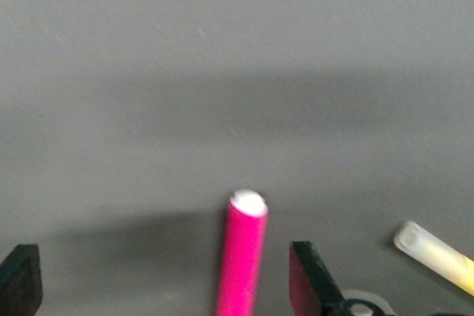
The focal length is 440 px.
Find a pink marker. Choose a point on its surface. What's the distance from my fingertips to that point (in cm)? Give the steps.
Where the fingertips would meet: at (166, 272), depth ≈ 16.4 cm
Pink marker: at (243, 231), depth ≈ 20.4 cm
Forward = object depth − fingertip depth = 20.4 − 16.4 = 4.0 cm
Right of the fingertips ≈ 3.4 cm
Down from the fingertips ≈ -0.4 cm
Total distance = √(forward² + right² + down²) = √(4.0² + 3.4² + (-0.4)²) = 5.3 cm
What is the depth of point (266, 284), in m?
0.22
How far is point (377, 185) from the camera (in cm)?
21.0
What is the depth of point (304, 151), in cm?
20.4
